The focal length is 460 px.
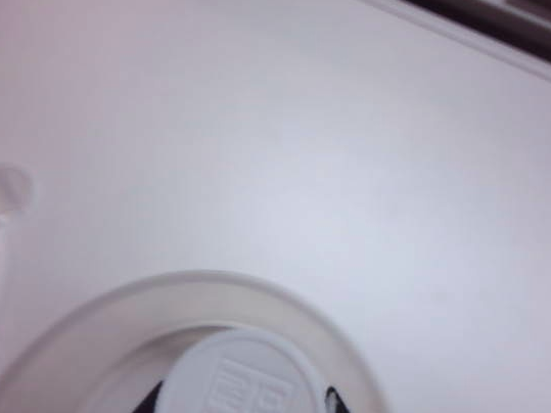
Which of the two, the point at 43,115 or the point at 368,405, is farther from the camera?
the point at 43,115

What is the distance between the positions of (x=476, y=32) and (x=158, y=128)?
0.794ft

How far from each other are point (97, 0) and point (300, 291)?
0.260 metres

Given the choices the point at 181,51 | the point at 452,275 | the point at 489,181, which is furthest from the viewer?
the point at 181,51

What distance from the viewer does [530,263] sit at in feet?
0.886

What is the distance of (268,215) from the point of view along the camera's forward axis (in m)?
0.278

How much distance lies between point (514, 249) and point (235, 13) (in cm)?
25.0

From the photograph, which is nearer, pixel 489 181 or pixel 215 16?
pixel 489 181

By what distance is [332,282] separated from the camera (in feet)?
0.860

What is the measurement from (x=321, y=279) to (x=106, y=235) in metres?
0.125

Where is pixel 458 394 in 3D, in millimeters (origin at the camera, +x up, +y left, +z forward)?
(-97, -95, 239)

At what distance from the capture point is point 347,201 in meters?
0.284

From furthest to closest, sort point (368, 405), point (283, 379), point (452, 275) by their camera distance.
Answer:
point (452, 275), point (368, 405), point (283, 379)

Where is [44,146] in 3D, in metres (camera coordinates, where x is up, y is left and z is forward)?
(0.037, 0.143, 0.293)

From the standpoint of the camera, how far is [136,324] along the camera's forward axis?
0.248 m

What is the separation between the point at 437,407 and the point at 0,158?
28.7cm

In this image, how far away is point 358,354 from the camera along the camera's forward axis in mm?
246

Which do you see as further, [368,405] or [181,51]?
[181,51]

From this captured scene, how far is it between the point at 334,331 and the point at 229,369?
0.567 feet

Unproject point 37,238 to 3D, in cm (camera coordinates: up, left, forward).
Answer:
(-1.8, 13.5, 26.8)

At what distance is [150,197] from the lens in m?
0.281

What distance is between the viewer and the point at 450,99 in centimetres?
31.8

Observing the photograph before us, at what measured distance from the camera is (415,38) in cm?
34.1
